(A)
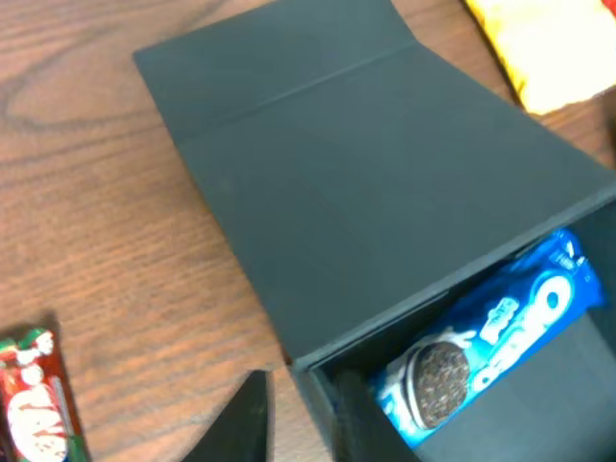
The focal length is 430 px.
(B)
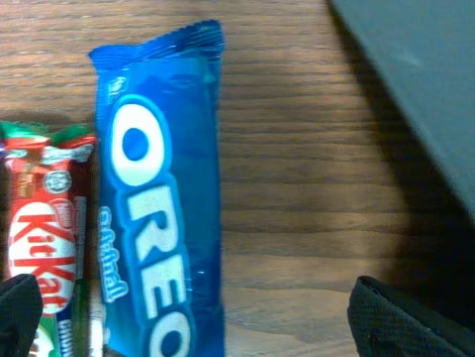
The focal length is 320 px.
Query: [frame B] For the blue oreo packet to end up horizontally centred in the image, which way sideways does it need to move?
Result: right
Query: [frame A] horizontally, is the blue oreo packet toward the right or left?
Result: right
